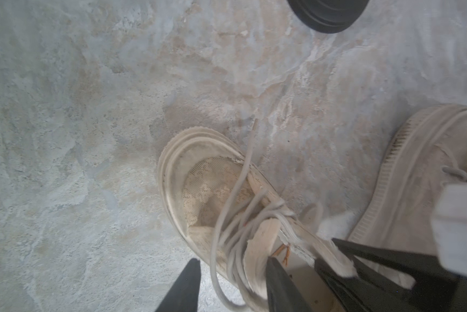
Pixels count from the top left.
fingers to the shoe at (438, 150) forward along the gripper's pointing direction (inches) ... 4.6
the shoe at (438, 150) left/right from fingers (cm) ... right by 22.1
